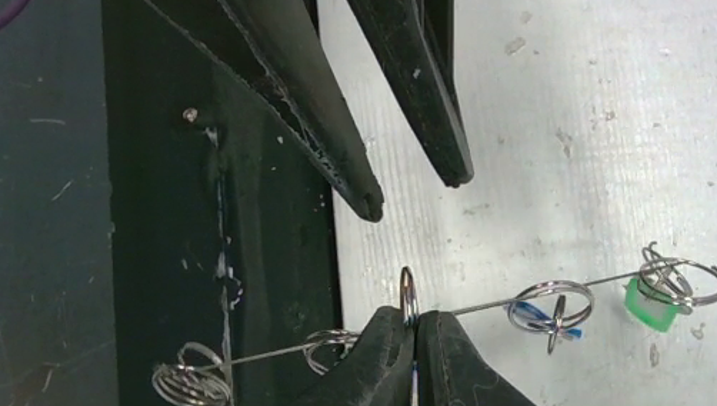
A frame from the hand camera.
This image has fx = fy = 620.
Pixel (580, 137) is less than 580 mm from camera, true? yes
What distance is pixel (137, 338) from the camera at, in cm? 36.5 cm
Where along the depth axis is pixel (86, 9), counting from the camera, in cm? 41.2 cm
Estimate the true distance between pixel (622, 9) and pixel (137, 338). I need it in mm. 322 mm
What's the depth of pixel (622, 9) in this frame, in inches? 12.5 in
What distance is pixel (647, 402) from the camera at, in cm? 28.2 cm
